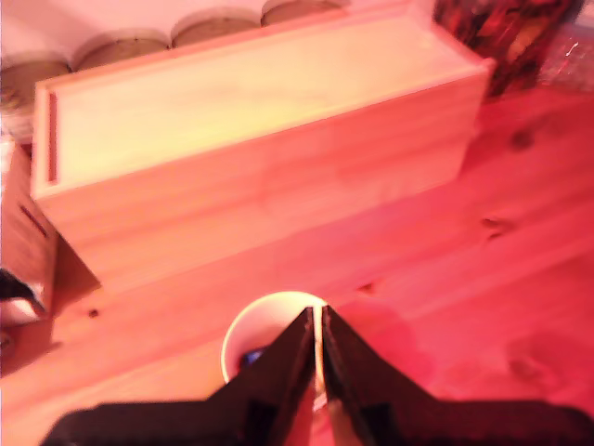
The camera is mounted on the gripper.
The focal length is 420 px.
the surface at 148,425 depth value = 6 cm
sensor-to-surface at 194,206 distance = 35 cm
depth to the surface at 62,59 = 50 cm
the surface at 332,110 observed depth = 33 cm
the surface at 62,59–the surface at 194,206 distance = 30 cm
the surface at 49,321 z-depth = 38 cm
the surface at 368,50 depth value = 41 cm
